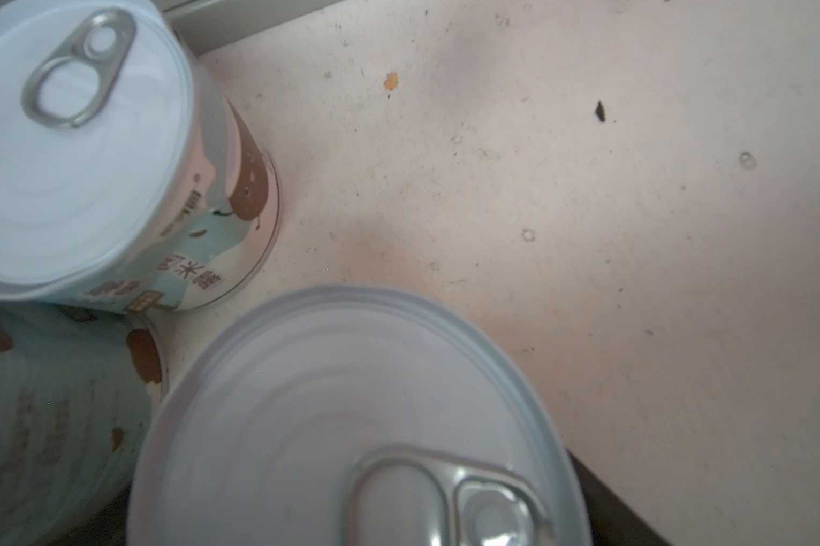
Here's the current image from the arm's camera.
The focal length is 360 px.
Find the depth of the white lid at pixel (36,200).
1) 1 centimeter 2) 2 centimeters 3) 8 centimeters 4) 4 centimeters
3
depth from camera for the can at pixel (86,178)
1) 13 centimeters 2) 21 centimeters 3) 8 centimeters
3
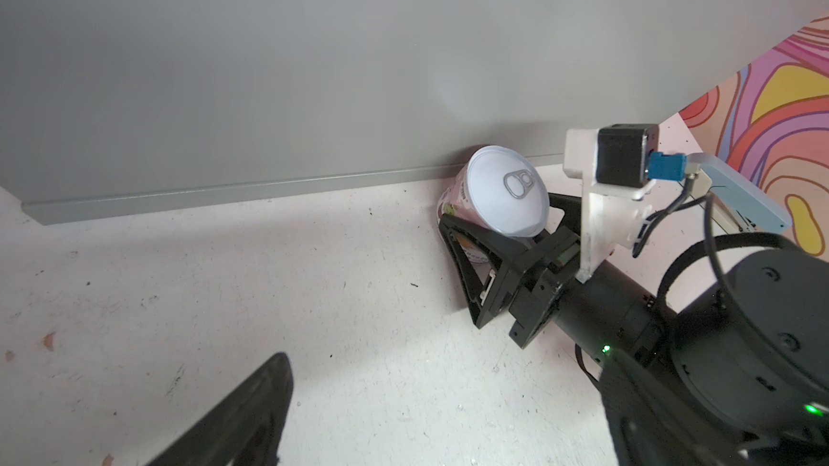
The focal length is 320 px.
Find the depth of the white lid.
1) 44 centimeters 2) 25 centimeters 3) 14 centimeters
2
